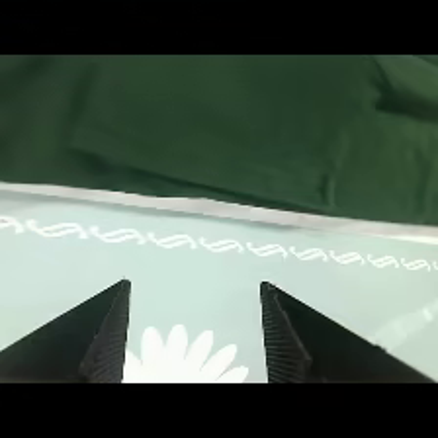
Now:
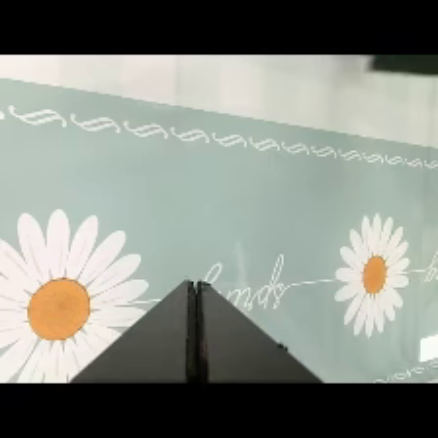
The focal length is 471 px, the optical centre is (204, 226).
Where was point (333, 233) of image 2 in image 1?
out of view
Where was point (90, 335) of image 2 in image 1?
out of view
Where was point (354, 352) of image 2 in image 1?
out of view
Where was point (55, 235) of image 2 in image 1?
[175, 347]
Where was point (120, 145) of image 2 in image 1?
[242, 265]
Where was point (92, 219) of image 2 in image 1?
[209, 334]
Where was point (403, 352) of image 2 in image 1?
out of view
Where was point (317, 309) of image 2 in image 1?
out of view
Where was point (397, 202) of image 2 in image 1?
out of view
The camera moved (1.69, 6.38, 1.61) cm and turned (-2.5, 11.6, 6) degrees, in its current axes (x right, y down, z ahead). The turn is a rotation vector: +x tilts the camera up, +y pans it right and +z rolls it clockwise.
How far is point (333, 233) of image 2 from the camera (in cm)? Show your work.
Match in image 1: out of view, so can't triangulate
Depth ≈ 41.8 cm
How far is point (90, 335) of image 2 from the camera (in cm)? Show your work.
Match in image 1: out of view, so can't triangulate
Depth ≈ 29.5 cm
